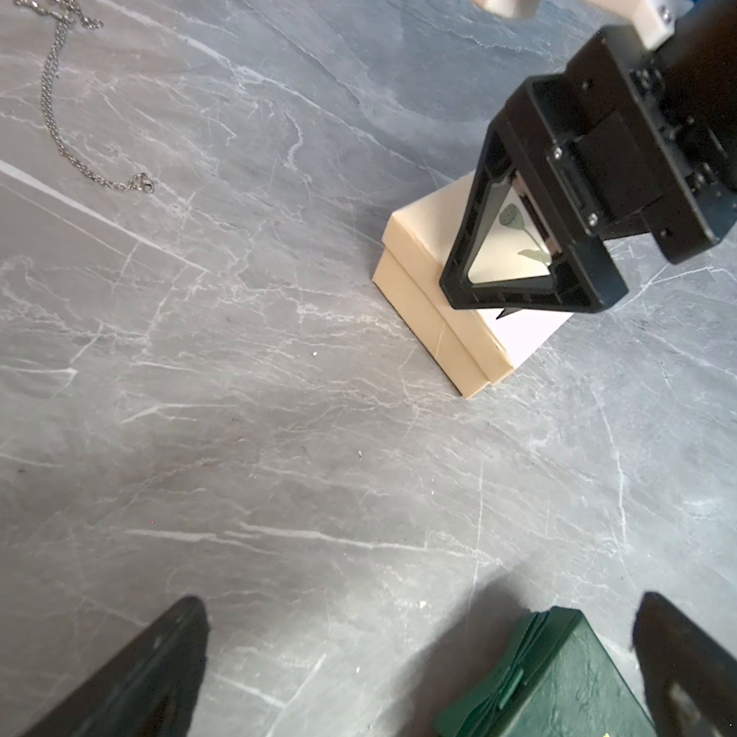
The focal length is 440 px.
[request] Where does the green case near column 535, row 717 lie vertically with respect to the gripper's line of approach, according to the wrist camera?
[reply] Down: 97 mm
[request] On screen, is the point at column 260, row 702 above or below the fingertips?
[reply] Below
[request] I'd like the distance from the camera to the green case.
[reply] Roughly 166 mm
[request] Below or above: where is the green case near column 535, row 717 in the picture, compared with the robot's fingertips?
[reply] Below
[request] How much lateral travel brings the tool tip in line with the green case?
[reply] Right: 42 mm
